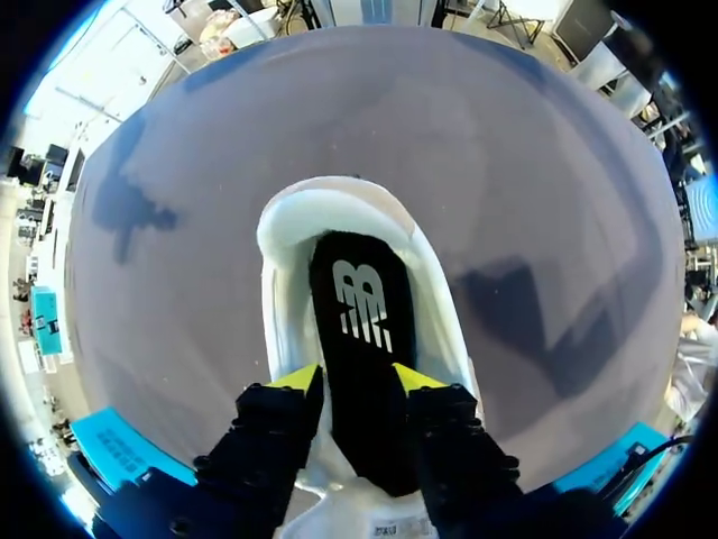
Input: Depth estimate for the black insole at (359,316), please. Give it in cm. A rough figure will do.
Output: The black insole at (359,316) sits about 12 centimetres away.
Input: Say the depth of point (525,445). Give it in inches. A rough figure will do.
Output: I'd estimate 6 inches.
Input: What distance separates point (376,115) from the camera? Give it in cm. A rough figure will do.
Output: That's 18 centimetres.
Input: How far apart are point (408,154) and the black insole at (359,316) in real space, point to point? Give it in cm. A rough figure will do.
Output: 14 centimetres or so.
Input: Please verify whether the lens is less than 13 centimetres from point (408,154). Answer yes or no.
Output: No.
